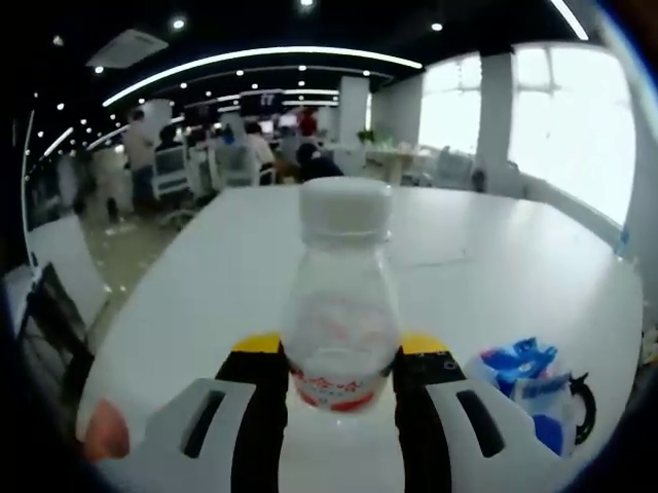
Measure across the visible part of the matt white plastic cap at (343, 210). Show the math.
Actual size ≈ 2.9 cm
Edge pixels: (300, 208), (390, 213)
Size in pixels = sqrt((390 - 300)^2 + (213 - 208)^2) = 90 px
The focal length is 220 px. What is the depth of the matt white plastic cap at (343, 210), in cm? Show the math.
Depth = focal length * actual size / size in pixels = 220 * 2.9 / 90 = 7.1 cm
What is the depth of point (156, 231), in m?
2.29
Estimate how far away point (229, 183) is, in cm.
225.5
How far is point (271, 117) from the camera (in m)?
2.58
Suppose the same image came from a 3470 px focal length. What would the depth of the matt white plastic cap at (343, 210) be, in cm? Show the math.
Depth = focal length * actual size / size in pixels = 3470 * 2.9 / 90 = 111.8 cm
